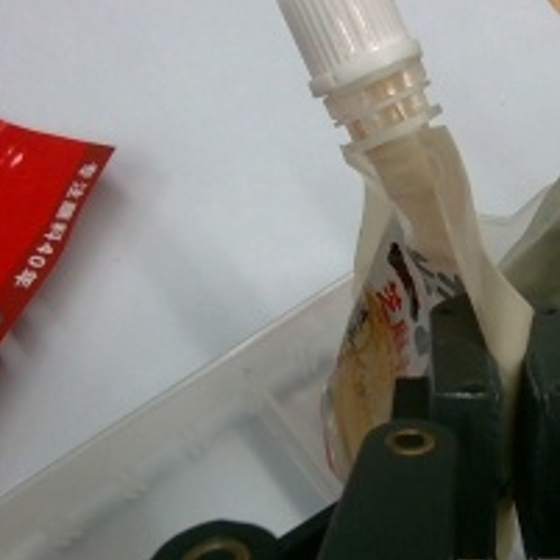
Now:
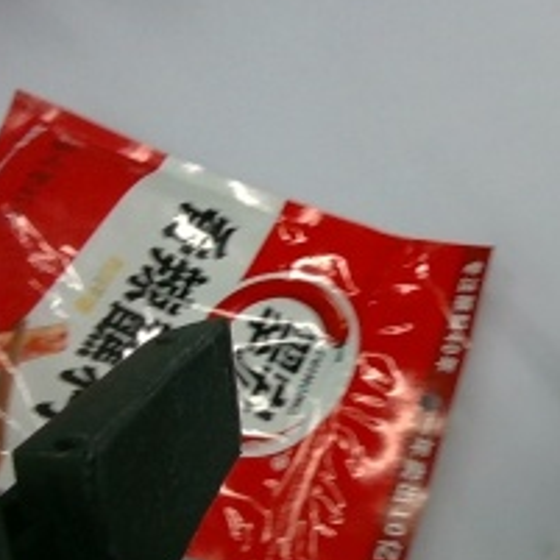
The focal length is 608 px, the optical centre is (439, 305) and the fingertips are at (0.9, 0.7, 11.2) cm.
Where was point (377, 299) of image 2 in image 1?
out of view
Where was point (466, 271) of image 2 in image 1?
[81, 174]
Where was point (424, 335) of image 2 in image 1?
[12, 244]
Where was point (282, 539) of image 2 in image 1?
out of view
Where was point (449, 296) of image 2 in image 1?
[55, 202]
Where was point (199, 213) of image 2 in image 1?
out of view
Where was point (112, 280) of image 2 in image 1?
out of view
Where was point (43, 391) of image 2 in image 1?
out of view
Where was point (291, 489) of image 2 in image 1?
out of view
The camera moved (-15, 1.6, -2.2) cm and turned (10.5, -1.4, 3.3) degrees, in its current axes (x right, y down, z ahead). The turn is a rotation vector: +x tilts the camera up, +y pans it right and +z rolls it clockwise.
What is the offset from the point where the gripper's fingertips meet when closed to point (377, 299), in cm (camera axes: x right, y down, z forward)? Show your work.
Match in image 1: out of view, so can't triangulate
Depth by eye ~ 26.3 cm
Right of the camera = (x - centre x) * depth / focal length = (377 - 439) * 26.3 / 608 = -2.7 cm
Down from the camera = (y - centre y) * depth / focal length = (299 - 305) * 26.3 / 608 = -0.3 cm
From the fingertips = (right, down, depth) - fingertips = (-2.7, -0.3, 26.3) - (0.9, 0.7, 11.2) = (-3.6, -1.0, 15.1) cm
Is that point where the fingertips would close? no
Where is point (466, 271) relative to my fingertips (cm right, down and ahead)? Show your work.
Match in image 1: (81, 174)
Lens distortion: small
Corrected for the turn = (81, 174) rotated by (-10.5, 1.4, -3.3) degrees = (104, 308)
Parallax in x = 104 - 466 = -362 px
Pixels from centre = 104 - 439 = -335 px
Depth = (focal length * move right - pixels from centre * move ahead) / parallax = (608 * (-15) - (-335) * (-2.2)) / (-362) = (-9120 - 737) / (-362) = -9857 / (-362) = 27.2 cm
Right of the camera = (x - centre x) * depth / focal length = (466 - 439) * 27.2 / 608 = 1.2 cm
Down from the camera = (y - centre y) * depth / focal length = (271 - 305) * 27.2 / 608 = -1.5 cm
From the fingertips = (right, down, depth) - fingertips = (1.2, -1.5, 27.2) - (0.9, 0.7, 11.2) = (0.3, -2.2, 16.0) cm
Is that point where the fingertips would close? no
